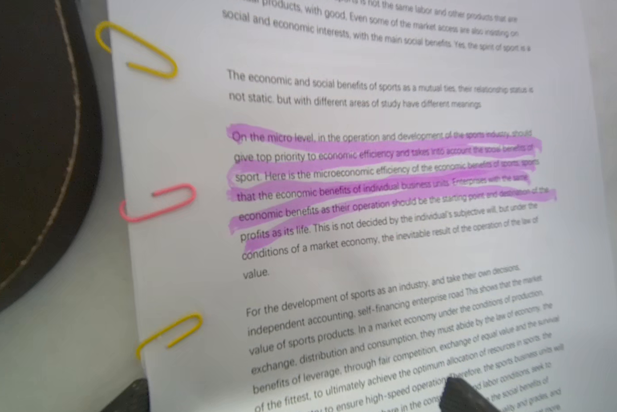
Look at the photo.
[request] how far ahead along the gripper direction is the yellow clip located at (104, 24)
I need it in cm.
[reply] approx. 4.6 cm
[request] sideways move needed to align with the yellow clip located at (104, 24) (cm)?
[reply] 5.7 cm to the left
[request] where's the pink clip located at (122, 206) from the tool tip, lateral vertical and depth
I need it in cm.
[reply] 5.3 cm to the left, 5.0 cm up, 2.4 cm forward
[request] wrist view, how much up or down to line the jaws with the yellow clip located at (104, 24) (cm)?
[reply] 9.7 cm up
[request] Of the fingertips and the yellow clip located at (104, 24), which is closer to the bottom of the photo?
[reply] the fingertips
